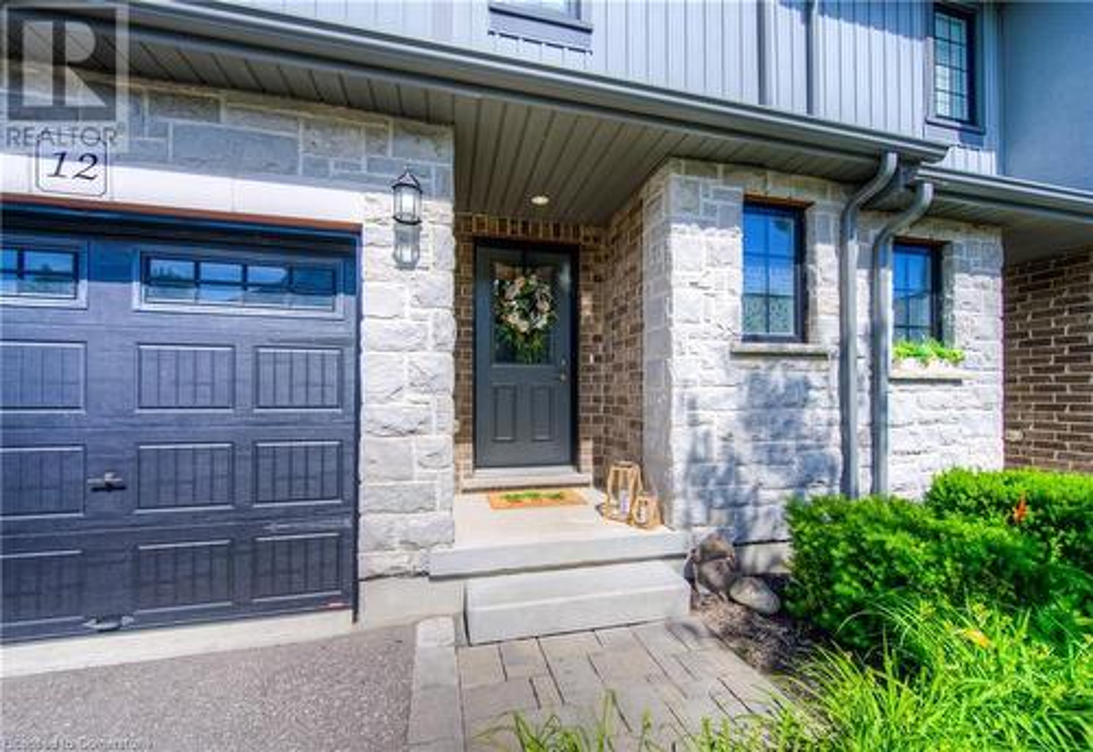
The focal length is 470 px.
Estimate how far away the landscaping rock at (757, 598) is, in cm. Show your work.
Edges: (731, 583), (781, 607)
Real size: about 36.0 cm
Size in pixels = sqrt((781 - 731)^2 + (607 - 583)^2) = 55 px
Depth = focal length * real size / size in pixels = 470 * 36.0 / 55 = 307.6 cm
